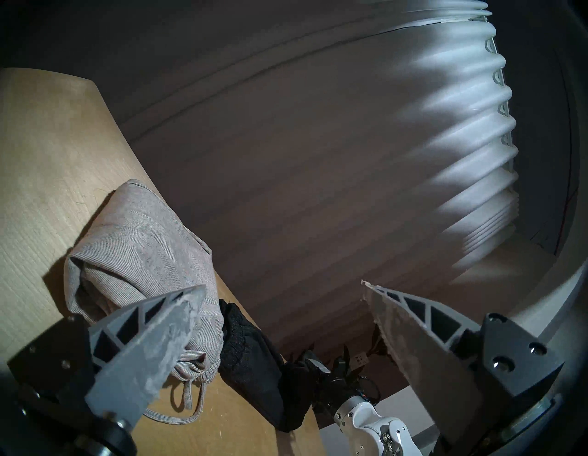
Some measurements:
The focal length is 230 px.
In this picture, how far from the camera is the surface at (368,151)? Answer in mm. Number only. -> 1113
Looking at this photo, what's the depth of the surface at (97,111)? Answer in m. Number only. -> 0.349
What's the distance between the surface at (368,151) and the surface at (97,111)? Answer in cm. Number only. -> 109.6
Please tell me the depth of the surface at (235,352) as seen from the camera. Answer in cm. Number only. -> 38.3
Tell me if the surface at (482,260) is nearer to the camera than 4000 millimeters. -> Yep
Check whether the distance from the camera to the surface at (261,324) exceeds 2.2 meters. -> Nope
